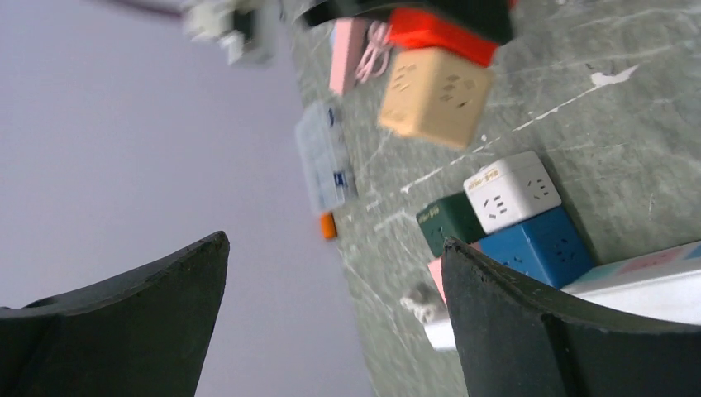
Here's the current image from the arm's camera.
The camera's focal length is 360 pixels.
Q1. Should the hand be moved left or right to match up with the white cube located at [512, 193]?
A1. Right

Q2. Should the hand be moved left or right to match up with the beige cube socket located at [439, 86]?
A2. Right

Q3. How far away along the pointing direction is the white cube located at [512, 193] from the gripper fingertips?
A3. Around 12.1 centimetres

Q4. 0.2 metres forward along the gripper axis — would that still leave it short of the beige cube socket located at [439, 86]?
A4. Nope

